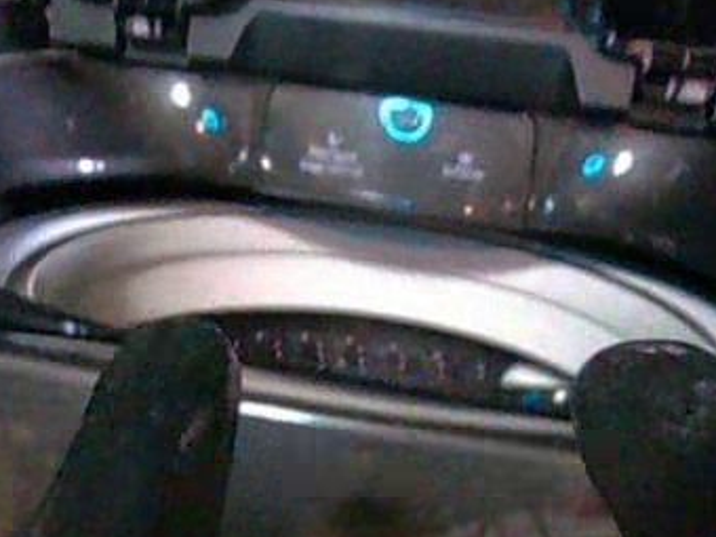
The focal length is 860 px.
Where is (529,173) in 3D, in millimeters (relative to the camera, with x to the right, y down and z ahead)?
(110, -60, 552)

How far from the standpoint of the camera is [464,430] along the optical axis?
168mm

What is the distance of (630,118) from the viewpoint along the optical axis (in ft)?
1.744

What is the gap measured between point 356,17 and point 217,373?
19.18 inches

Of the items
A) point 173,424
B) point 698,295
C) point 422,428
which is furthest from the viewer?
point 698,295

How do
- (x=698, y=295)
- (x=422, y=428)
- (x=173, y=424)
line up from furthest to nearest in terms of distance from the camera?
(x=698, y=295), (x=422, y=428), (x=173, y=424)

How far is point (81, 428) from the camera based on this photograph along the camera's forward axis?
78 millimetres

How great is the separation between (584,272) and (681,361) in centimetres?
48.3

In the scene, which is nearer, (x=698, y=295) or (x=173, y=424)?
(x=173, y=424)

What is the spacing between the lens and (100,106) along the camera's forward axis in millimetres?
559

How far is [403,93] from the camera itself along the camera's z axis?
55.6 centimetres

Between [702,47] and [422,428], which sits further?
[702,47]

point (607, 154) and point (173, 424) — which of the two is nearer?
point (173, 424)

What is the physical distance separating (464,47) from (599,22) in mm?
81

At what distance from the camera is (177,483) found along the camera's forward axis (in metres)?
0.071

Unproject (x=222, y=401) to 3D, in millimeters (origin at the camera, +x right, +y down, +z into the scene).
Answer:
(-14, 14, 88)

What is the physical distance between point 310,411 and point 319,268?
1.445ft

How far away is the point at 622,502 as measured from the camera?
0.093 m

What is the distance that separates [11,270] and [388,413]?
381mm

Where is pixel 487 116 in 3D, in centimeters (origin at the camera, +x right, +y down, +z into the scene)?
(8.3, -9.6, 55.1)

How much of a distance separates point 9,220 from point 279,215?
0.580 ft

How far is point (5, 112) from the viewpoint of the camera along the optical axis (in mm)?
506

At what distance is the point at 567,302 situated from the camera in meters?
0.568
